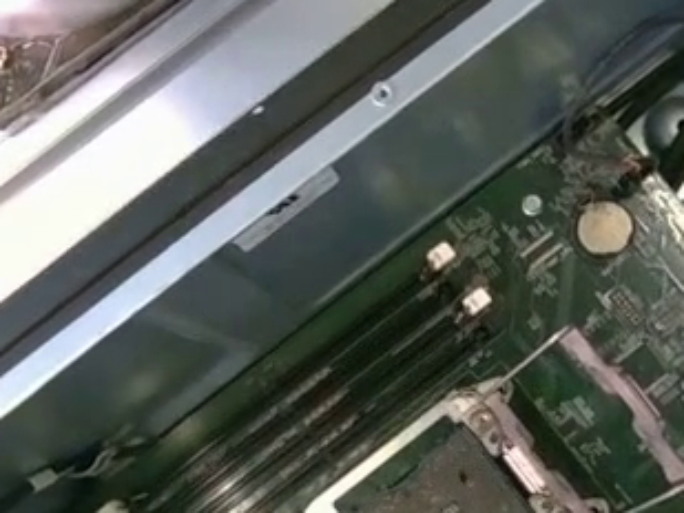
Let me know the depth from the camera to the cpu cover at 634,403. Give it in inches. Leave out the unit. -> 11.9
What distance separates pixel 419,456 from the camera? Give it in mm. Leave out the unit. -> 311
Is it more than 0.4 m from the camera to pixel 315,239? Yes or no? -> no
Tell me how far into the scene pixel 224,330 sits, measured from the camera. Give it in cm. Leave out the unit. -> 27.7
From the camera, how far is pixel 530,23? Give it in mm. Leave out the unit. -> 193
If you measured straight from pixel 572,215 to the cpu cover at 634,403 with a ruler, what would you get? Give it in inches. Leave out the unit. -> 2.9
